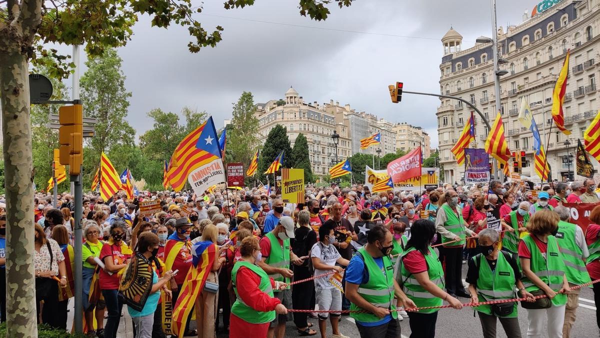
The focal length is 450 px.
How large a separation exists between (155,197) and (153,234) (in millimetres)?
14671

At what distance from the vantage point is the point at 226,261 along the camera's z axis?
6.59 metres

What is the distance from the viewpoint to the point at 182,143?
9.88 metres

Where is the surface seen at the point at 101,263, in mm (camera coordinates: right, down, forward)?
(-2568, 1218, 5828)

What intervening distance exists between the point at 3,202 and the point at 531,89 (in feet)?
220

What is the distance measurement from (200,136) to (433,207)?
17.9ft

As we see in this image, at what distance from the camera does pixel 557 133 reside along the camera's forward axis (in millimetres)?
60062

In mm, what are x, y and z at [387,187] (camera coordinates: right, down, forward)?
(3071, 651, 15836)

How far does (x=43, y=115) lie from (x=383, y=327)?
40.9 meters

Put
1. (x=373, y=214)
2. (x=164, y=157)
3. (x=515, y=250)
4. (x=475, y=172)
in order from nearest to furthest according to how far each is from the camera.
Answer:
(x=515, y=250) < (x=373, y=214) < (x=475, y=172) < (x=164, y=157)

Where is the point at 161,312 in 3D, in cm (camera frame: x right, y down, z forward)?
(-192, 199, 626)

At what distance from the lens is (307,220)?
6.55 metres

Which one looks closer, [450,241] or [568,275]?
[568,275]

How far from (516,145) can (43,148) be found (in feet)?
208

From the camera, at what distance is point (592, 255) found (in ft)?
18.9

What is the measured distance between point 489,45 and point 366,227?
7630cm

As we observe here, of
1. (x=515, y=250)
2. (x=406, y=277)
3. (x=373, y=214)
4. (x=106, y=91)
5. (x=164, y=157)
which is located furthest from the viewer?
(x=164, y=157)

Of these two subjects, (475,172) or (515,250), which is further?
(475,172)

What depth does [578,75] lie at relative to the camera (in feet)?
183

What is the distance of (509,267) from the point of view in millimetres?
4816

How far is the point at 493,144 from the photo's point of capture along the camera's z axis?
13.1 m

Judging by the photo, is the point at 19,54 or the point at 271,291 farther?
the point at 271,291

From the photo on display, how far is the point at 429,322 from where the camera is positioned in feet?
14.7
